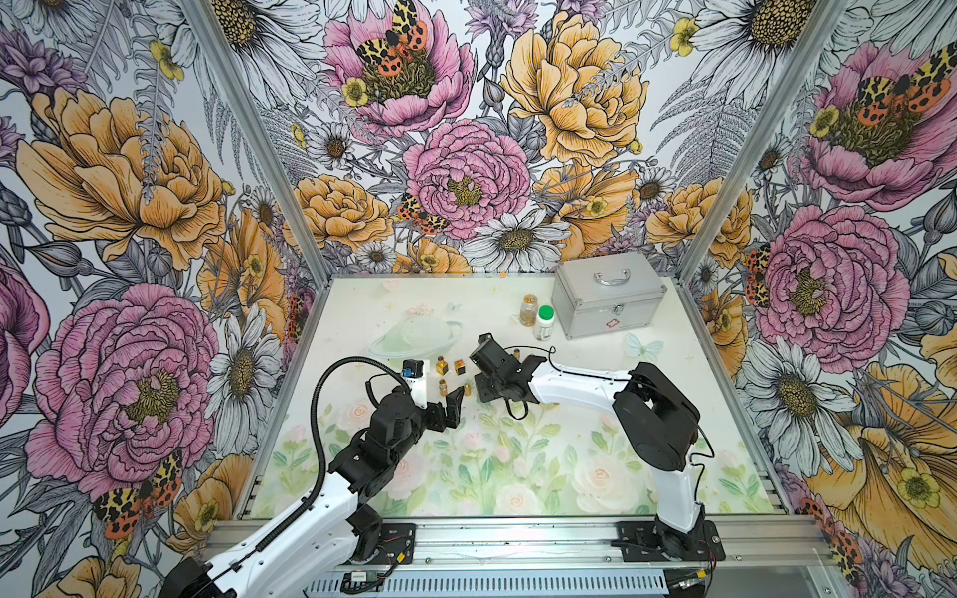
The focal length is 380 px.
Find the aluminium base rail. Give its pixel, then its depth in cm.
(453, 560), 74.9 cm
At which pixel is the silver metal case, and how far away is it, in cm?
(595, 295), 99.3 cm
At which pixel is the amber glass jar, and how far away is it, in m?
(529, 310), 1.081 m
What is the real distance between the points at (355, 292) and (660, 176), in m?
0.959
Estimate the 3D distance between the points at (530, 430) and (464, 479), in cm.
19.1
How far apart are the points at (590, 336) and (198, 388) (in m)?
0.934
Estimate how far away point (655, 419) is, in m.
0.510
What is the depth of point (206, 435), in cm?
75.7
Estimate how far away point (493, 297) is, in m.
1.182
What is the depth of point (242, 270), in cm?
86.7
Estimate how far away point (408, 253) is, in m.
1.209
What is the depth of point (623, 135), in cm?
92.9
